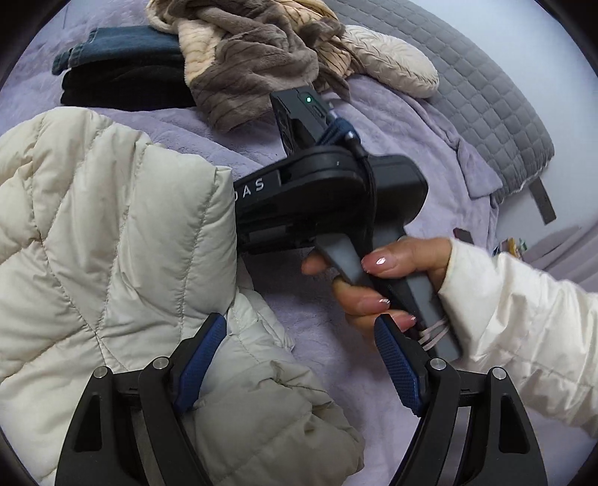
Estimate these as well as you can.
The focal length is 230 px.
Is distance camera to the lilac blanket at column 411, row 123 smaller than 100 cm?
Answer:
Yes
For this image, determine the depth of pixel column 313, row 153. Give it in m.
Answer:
0.098 m
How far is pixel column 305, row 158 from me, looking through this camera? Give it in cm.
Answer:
9.9 cm
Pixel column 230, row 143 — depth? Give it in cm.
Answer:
24.7 cm
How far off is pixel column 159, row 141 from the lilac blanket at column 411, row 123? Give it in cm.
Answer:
54.7 cm
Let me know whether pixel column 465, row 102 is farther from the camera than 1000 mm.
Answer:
No
